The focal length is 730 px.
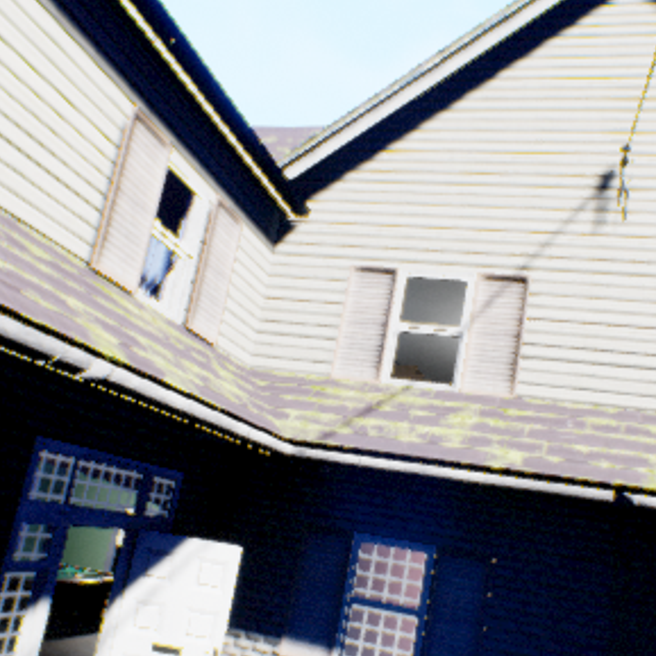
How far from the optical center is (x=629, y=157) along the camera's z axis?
9284 millimetres

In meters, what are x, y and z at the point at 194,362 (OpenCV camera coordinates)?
(-1.32, 0.37, 7.34)

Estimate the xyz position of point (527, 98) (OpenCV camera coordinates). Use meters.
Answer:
(2.73, -3.06, 10.01)

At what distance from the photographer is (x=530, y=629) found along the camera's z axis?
7867mm

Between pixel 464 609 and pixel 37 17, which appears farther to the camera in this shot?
pixel 464 609

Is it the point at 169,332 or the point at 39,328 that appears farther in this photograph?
the point at 169,332

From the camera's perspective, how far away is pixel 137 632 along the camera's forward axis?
7458 mm

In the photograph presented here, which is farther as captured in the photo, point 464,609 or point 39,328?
point 464,609

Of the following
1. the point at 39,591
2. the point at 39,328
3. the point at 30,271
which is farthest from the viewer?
the point at 39,591

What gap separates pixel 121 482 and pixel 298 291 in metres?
3.60

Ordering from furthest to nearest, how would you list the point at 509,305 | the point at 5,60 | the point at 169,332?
the point at 509,305 → the point at 169,332 → the point at 5,60

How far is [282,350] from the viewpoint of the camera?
32.7 ft

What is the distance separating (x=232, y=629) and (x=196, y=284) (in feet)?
14.2

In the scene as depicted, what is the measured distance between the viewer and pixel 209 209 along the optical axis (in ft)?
28.9

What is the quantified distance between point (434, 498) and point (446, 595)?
45.5 inches

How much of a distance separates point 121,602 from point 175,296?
3364 mm

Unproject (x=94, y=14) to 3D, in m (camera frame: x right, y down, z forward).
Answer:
(-2.01, -2.69, 6.75)

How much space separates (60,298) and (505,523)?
561 cm

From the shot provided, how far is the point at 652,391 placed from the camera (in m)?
8.28

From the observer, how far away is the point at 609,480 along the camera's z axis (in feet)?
22.9

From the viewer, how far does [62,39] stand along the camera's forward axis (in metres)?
6.40

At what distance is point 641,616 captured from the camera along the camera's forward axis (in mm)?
7558

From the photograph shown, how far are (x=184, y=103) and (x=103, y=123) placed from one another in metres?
1.44
